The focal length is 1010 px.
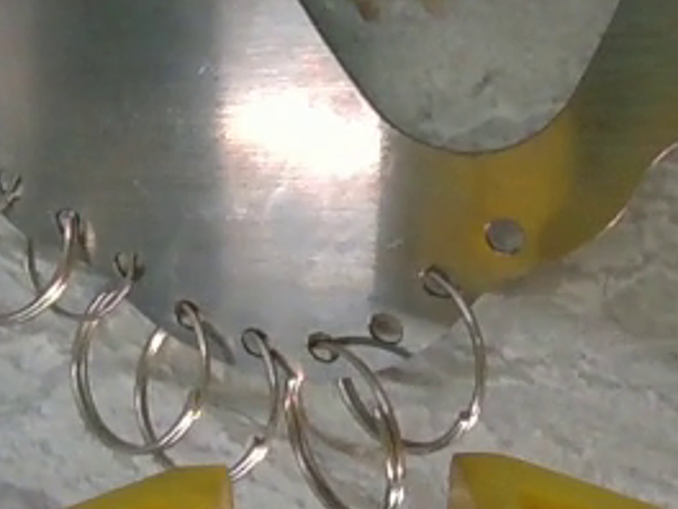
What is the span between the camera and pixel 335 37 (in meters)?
0.113

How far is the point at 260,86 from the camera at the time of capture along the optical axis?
0.115 meters

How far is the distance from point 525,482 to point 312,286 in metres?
0.043

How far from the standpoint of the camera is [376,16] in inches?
4.35

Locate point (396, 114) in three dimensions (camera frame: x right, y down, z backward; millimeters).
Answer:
(7, -16, -114)

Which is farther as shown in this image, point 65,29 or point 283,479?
point 283,479

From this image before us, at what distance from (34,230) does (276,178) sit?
0.117ft

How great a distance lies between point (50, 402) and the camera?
15.0 cm

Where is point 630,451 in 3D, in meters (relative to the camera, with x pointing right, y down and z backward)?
(0.034, 0.023, -0.122)

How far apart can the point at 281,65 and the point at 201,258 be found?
0.089 ft

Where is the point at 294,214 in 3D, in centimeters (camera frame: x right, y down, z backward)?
(-0.5, -0.5, -12.0)

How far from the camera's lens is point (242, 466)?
127 millimetres

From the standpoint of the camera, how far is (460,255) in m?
0.117

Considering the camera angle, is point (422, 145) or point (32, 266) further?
point (32, 266)

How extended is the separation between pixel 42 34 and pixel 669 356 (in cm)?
8.3

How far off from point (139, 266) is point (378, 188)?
0.034m

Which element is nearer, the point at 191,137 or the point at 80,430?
the point at 191,137

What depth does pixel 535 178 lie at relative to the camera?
0.110 metres

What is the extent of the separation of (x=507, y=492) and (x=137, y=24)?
0.068 meters

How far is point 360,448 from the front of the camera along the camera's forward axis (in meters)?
0.134

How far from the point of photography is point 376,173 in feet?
0.377
